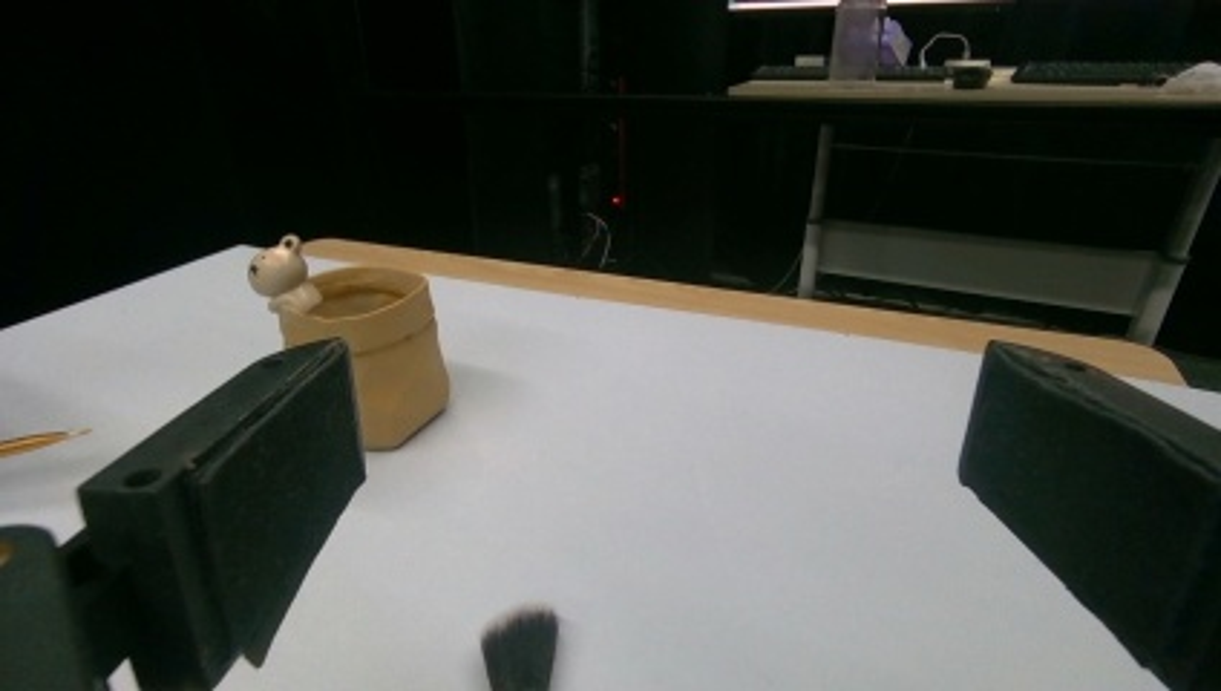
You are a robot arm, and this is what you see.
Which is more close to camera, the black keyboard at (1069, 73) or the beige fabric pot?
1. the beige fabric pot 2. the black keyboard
1. the beige fabric pot
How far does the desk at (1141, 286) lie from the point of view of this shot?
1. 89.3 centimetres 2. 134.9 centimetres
2. 134.9 centimetres
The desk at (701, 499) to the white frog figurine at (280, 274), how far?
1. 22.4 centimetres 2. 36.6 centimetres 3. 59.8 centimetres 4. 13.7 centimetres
1. 22.4 centimetres
